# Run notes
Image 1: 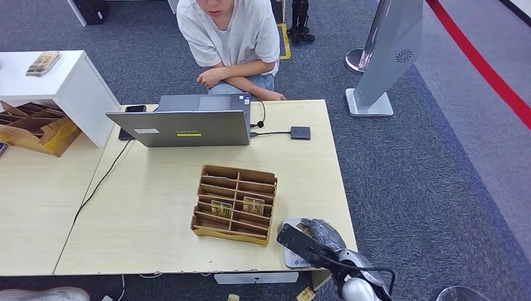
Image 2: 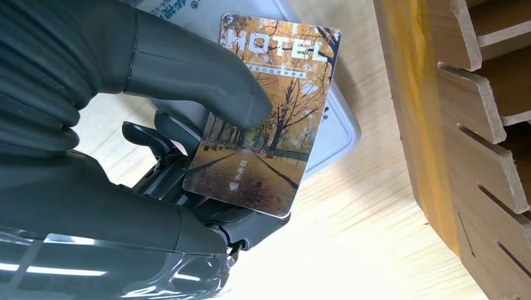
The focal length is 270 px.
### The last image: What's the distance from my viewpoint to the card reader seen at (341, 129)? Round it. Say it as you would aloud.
fourteen centimetres

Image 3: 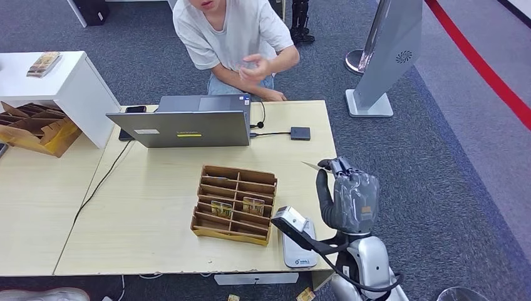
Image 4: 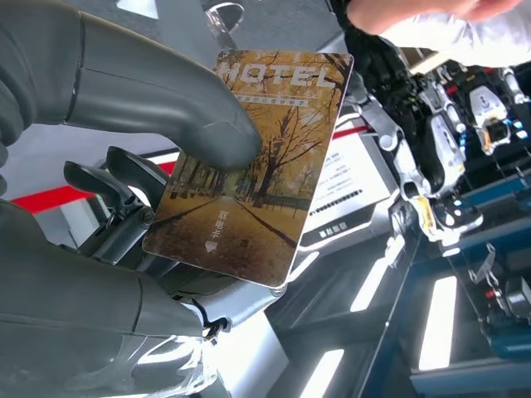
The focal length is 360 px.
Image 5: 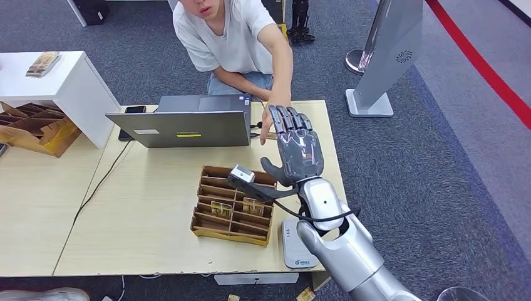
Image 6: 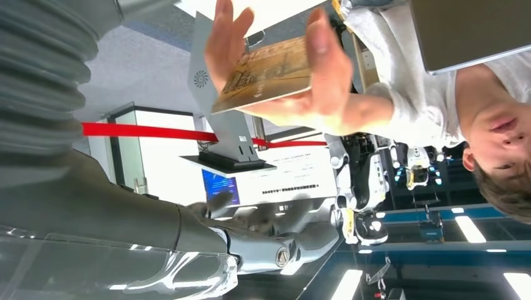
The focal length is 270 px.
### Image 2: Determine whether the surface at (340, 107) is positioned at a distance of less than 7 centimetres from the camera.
no

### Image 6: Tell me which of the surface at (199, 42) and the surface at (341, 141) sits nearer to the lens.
the surface at (199, 42)

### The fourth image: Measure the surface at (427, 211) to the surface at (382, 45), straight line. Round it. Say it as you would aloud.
ninety-three centimetres

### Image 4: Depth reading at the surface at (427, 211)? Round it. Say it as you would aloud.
one hundred ninety-five centimetres

